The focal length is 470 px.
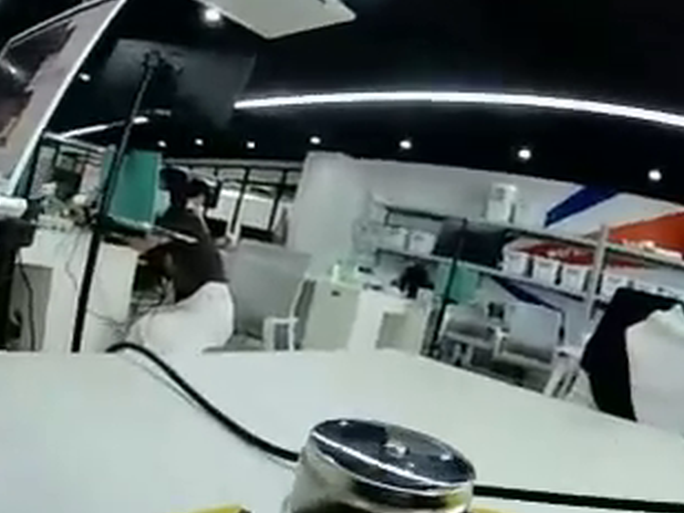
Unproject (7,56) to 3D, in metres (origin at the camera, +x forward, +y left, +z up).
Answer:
(0.503, 0.481, 0.305)

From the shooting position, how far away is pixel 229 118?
1612 millimetres

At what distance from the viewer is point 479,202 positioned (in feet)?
17.401

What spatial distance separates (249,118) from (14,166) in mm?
5575

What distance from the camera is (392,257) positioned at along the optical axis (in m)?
5.532

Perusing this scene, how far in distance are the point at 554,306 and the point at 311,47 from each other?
3542mm

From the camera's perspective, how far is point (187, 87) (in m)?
1.608

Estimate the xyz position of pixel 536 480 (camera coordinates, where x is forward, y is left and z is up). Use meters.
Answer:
(0.325, -0.159, -0.181)

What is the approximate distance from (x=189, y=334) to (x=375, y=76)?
353.1 centimetres

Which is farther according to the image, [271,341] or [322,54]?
[322,54]

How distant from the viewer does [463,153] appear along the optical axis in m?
5.311

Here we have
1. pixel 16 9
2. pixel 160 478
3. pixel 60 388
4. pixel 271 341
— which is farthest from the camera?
pixel 16 9

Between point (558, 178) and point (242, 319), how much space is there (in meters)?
4.216

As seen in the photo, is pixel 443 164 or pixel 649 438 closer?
pixel 649 438

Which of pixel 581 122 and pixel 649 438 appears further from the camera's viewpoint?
pixel 581 122

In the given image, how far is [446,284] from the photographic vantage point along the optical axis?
353.4 centimetres

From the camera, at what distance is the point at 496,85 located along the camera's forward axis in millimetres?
3992

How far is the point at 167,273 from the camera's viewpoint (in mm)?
1979

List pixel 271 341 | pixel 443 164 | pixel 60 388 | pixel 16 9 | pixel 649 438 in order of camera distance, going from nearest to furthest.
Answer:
1. pixel 60 388
2. pixel 649 438
3. pixel 271 341
4. pixel 16 9
5. pixel 443 164

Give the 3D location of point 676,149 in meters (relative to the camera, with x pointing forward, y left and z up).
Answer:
(3.770, -3.352, 1.187)

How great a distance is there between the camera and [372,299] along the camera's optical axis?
11.068 ft

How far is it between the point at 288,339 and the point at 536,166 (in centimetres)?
402.8

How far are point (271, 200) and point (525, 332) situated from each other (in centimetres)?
330.4
